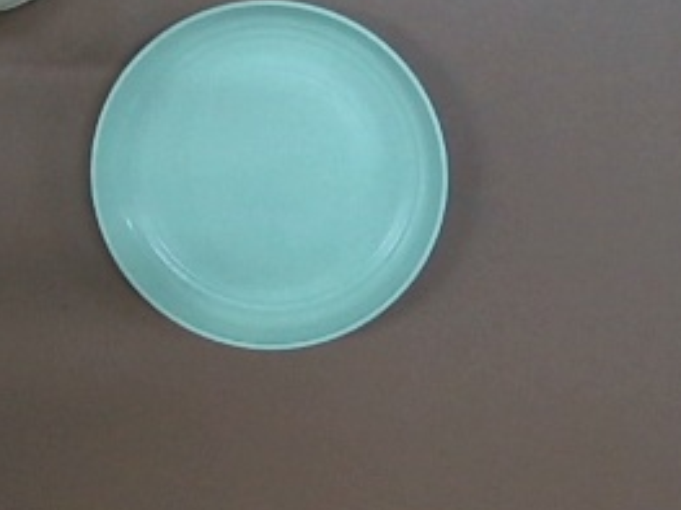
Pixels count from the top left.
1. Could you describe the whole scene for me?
An empty, glossy blue-green plate with a paler rim sits on a plain brownish-grey surface, seen from above. Only a sliver of another pale object shows in the top left corner. The rest of the surface is bare.
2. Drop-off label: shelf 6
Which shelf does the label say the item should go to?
Shelf 6
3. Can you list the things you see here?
A turquoise plate and the edge of a pale object
4. Say how far the surface at [312, 27] is from the surface at [260, 216]. [cm] Roughly is fine.
11 centimeters
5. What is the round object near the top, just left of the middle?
A plate
